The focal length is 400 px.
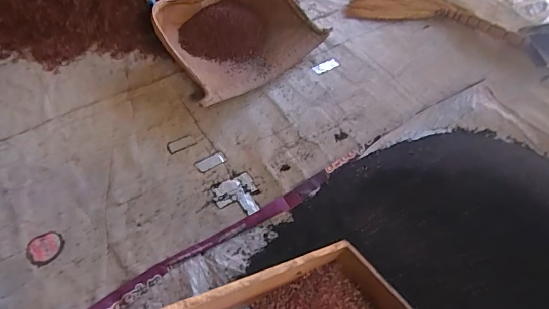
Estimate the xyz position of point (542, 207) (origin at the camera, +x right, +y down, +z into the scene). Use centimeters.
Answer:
(77.7, 15.7, 126.4)

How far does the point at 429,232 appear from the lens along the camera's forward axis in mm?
1251

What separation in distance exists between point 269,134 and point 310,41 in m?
0.509

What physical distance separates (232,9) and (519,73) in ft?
3.848

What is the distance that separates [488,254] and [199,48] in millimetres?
1281

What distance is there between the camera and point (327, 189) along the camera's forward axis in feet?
4.554

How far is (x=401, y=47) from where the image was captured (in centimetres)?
178.6

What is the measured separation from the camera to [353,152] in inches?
58.32

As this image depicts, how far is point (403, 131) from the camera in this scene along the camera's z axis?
5.032ft

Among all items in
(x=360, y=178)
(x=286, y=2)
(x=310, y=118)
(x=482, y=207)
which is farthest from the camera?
(x=286, y=2)

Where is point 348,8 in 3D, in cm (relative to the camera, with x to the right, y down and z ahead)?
(33.8, -67.6, 192.9)

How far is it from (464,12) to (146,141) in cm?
148.6

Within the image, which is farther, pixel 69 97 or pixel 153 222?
pixel 69 97

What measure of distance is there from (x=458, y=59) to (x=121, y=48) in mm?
1424

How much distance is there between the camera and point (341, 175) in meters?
1.418

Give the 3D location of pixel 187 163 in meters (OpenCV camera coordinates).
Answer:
(-0.316, 0.034, 1.433)

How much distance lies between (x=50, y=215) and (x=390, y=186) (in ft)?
3.715

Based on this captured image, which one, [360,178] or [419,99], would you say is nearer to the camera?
[360,178]

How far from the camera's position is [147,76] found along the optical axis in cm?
166.3

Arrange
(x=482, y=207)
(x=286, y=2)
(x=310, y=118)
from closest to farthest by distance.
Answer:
(x=482, y=207)
(x=310, y=118)
(x=286, y=2)

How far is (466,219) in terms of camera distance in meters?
1.246

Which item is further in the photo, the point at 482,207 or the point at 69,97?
the point at 69,97

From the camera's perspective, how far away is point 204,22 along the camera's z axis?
5.594ft
